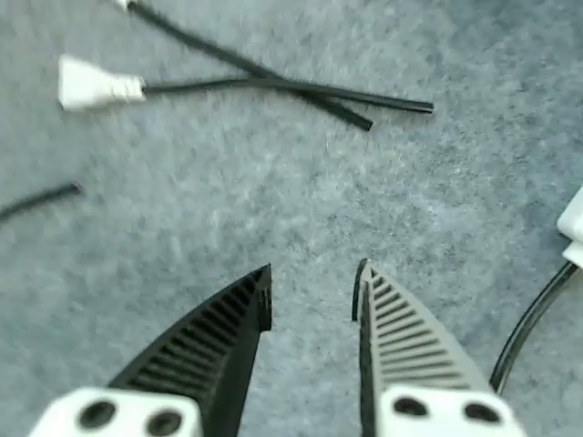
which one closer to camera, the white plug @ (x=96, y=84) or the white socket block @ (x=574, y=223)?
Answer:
The white socket block
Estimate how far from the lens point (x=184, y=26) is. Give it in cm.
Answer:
Approx. 19.1 cm
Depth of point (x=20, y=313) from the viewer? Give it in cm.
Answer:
Approx. 22.2 cm
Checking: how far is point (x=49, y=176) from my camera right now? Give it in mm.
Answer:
Approx. 213 mm
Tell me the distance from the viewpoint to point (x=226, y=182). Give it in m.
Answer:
Approx. 0.191 m
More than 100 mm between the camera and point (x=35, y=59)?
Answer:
Yes
